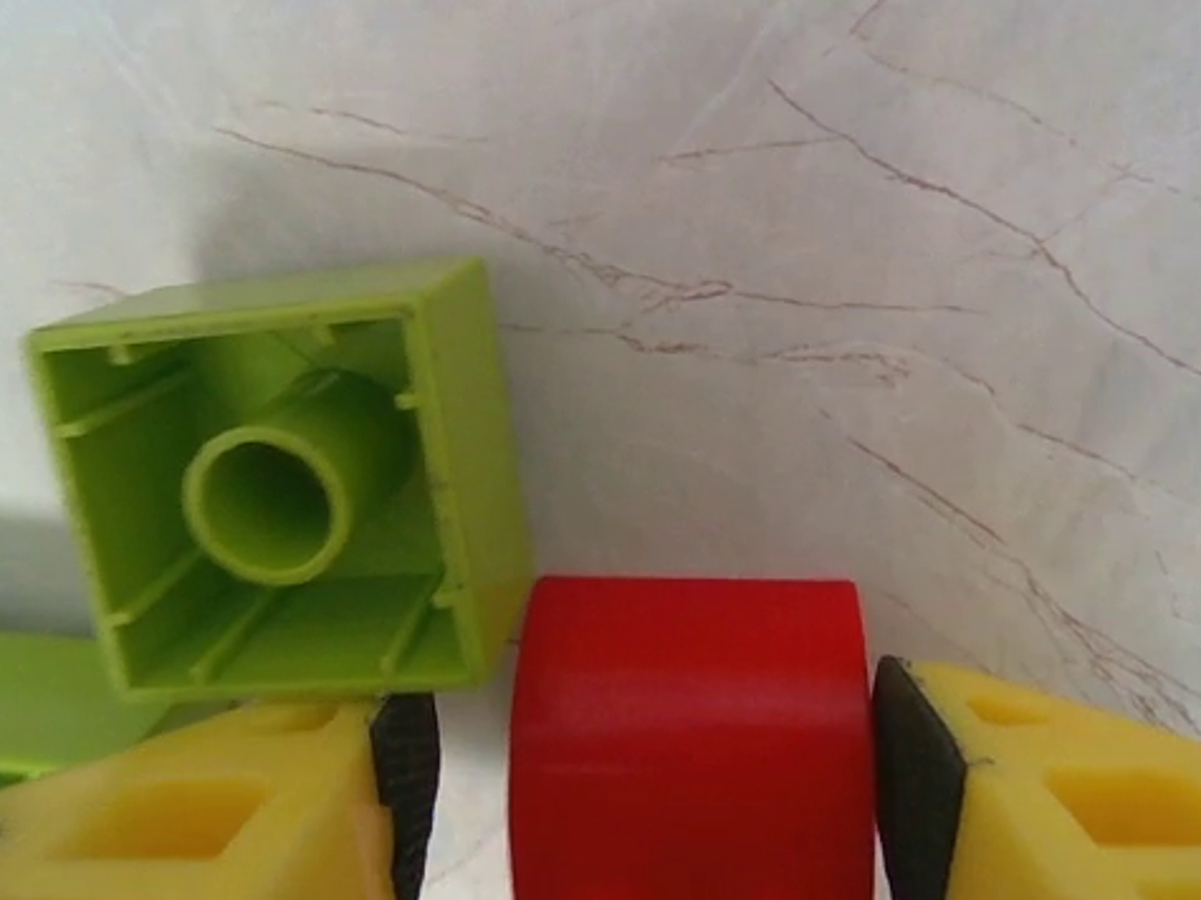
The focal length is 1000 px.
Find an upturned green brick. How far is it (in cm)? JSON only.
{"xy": [279, 474], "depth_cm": 8.4}
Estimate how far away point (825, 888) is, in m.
0.082
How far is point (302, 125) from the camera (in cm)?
9.1
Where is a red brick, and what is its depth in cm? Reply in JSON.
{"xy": [694, 729], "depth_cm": 8.3}
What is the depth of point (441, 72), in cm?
8.9
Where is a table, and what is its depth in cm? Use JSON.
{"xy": [974, 112], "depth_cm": 8.5}
